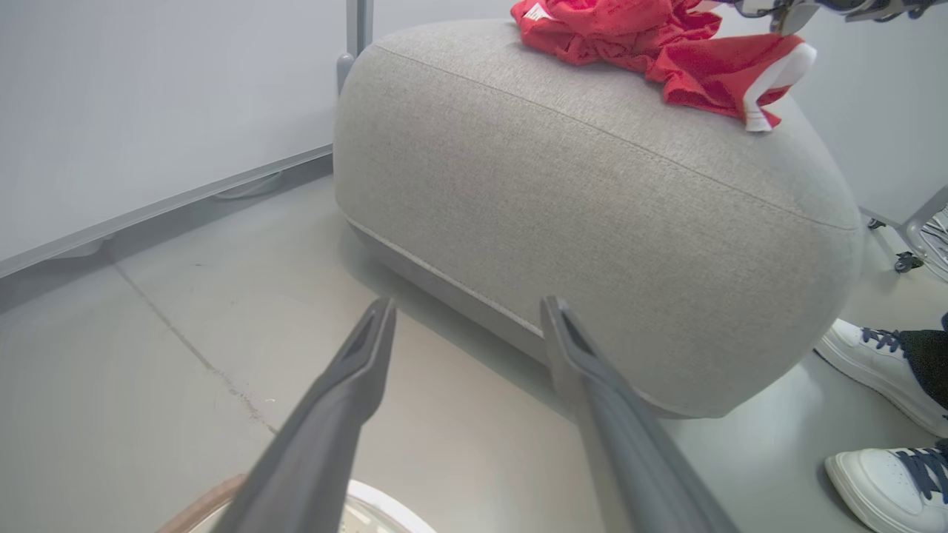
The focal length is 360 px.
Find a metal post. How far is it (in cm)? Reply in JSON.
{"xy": [359, 23], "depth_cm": 63.4}
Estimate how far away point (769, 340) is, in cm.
27.9
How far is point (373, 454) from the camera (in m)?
0.37
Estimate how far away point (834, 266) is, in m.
0.25
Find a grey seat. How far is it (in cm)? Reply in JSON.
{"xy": [592, 208], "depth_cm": 30.0}
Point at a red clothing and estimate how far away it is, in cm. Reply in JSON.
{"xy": [637, 37], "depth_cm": 32.6}
